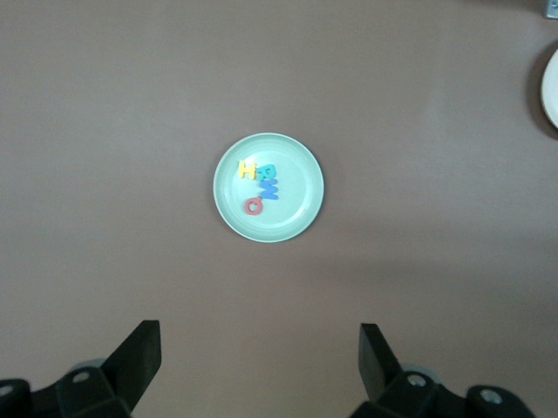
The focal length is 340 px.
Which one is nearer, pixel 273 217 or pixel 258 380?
pixel 273 217

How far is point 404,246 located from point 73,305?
66.2cm

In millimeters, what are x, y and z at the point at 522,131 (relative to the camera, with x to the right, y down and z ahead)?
(455, -154, 632)

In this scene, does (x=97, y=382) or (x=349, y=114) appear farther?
(x=349, y=114)

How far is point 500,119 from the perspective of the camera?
2.065 ft

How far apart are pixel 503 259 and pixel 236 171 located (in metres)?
0.549

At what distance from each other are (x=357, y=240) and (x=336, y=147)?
18.3 cm

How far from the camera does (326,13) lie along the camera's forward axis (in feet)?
1.991

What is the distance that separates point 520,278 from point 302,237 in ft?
1.452

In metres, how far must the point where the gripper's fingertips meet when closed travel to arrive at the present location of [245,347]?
0.556

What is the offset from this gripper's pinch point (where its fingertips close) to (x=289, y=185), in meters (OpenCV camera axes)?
(0.024, -0.114, 0.470)

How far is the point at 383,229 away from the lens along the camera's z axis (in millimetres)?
651

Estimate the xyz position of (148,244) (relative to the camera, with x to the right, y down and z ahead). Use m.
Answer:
(-0.257, 0.061, 0.651)

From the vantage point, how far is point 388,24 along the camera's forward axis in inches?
24.01

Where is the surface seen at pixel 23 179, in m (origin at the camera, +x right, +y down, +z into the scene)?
(-0.488, -0.062, 0.635)

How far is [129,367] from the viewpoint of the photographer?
0.120 m

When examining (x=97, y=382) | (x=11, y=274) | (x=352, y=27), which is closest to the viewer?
(x=97, y=382)

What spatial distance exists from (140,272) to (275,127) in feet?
1.249

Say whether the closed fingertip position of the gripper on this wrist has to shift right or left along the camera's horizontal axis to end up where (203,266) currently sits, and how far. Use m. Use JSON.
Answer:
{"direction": "left", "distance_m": 0.141}

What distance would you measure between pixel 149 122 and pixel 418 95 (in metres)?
0.501

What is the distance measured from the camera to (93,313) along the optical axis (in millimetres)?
666

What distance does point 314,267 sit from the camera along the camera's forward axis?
658 mm

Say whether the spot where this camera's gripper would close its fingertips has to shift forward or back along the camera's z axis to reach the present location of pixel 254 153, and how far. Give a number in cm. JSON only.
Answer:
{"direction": "forward", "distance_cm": 46.2}

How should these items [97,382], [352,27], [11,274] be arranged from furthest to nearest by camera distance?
[11,274]
[352,27]
[97,382]

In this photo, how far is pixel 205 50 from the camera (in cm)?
61.2

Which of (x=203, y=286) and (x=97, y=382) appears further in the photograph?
(x=203, y=286)

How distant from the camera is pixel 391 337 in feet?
2.218
